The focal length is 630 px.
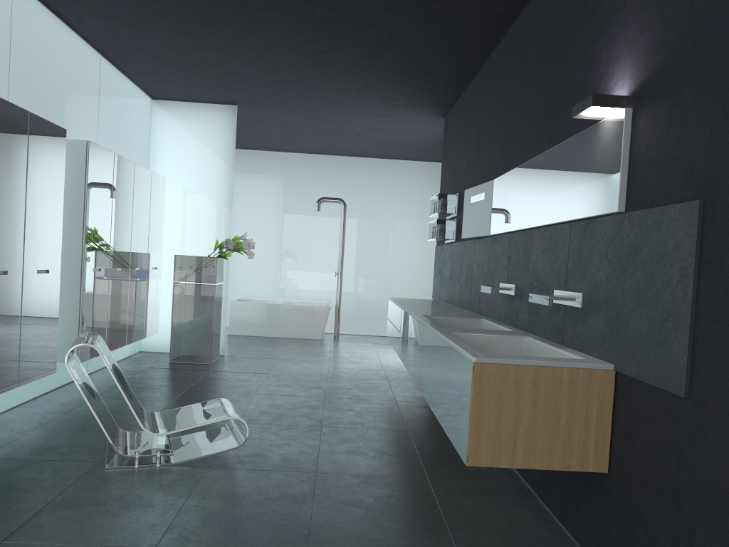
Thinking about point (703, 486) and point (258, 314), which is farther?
point (258, 314)

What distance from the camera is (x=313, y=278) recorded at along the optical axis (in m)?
13.4

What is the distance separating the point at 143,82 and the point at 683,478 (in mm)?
8167

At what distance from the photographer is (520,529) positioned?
3.76 metres

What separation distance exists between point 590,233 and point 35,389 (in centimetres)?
542

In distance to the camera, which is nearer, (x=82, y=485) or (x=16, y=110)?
(x=82, y=485)

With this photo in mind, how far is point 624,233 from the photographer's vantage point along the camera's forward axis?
3.18 metres

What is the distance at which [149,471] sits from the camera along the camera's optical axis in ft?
14.3

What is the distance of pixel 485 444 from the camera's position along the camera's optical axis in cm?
321

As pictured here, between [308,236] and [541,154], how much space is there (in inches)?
359

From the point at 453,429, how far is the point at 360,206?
33.2ft

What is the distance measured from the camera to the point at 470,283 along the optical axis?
6841 millimetres

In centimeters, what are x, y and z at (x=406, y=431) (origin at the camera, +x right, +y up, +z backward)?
(39, -133, -585)

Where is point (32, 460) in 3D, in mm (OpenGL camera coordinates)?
(-2339, -1219, -4444)

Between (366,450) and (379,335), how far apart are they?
8342mm

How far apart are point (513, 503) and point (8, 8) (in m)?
5.64

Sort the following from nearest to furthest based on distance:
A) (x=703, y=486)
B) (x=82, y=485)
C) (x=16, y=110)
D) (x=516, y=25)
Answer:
1. (x=703, y=486)
2. (x=82, y=485)
3. (x=16, y=110)
4. (x=516, y=25)

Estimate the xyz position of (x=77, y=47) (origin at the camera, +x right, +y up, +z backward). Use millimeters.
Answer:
(-3066, 2566, -6753)

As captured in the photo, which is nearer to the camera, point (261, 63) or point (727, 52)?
point (727, 52)

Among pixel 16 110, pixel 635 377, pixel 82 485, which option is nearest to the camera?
pixel 635 377

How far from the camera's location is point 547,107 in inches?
181

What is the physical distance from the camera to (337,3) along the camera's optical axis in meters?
5.55

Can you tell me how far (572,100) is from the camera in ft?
13.5
